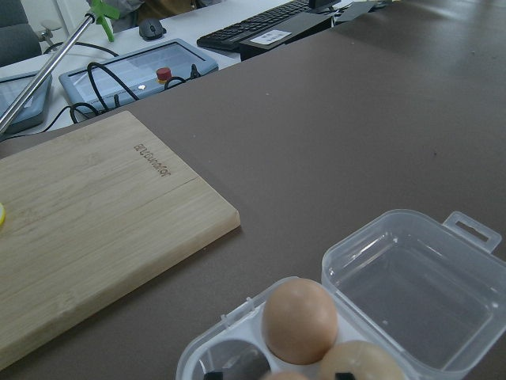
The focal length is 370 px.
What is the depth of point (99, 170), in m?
0.366
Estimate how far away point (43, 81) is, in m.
0.739
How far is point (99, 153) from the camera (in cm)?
38.9
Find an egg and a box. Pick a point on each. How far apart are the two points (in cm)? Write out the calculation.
Egg: pixel (299, 317), depth: about 19.3 cm
Box: pixel (415, 284), depth: about 26.2 cm
Offset across the image: about 9.1 cm
Depth offset = 26.2 - 19.3 = 6.9 cm
Distance = sqrt(offset across the image^2 + depth offset^2) = sqrt(9.1^2 + 6.9^2) = 11.4 cm
